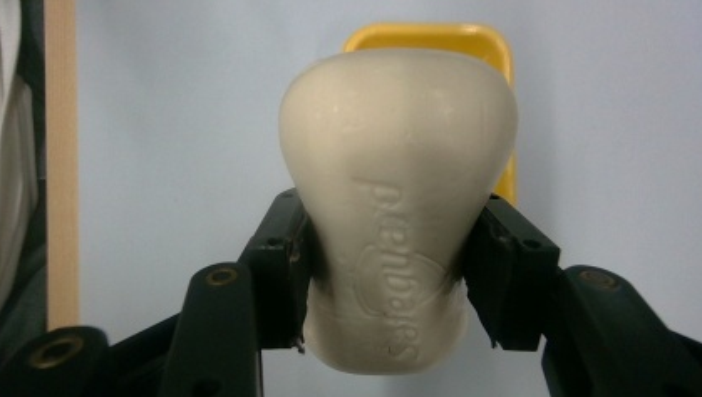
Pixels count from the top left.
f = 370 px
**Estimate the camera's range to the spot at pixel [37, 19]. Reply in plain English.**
The z-distance from the camera to the spot at pixel [37, 19] is 267 millimeters.

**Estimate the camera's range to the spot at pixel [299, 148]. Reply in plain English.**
The z-distance from the camera to the spot at pixel [299, 148] is 66 millimeters.

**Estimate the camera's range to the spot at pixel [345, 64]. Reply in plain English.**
The z-distance from the camera to the spot at pixel [345, 64] is 63 millimeters.

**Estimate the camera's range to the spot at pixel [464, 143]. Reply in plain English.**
The z-distance from the camera to the spot at pixel [464, 143] is 61 millimeters.

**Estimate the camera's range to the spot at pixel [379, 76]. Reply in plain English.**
The z-distance from the camera to the spot at pixel [379, 76] is 61 millimeters.

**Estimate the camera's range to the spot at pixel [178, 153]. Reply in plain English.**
The z-distance from the camera to the spot at pixel [178, 153] is 222 millimeters.

